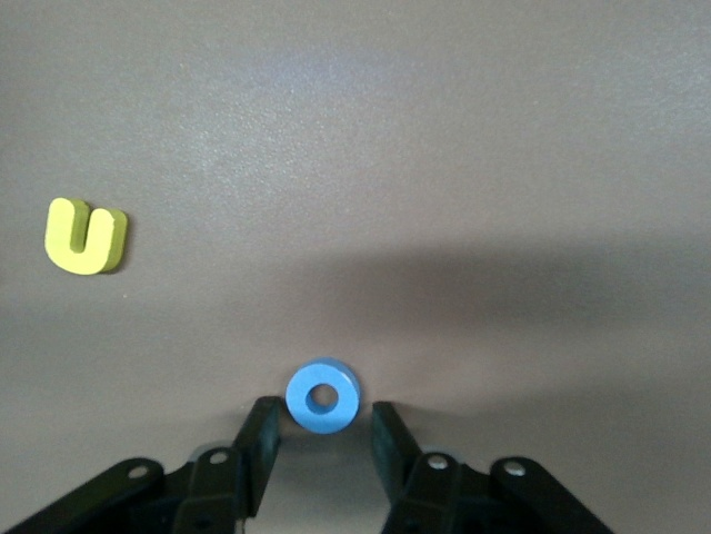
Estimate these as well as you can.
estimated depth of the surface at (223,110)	14 centimeters.
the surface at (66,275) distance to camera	16 centimeters.
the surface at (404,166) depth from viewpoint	14 centimeters.
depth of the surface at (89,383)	16 centimeters.
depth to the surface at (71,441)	16 centimeters.
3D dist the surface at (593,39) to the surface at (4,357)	23 centimeters.
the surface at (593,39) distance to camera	13 centimeters.
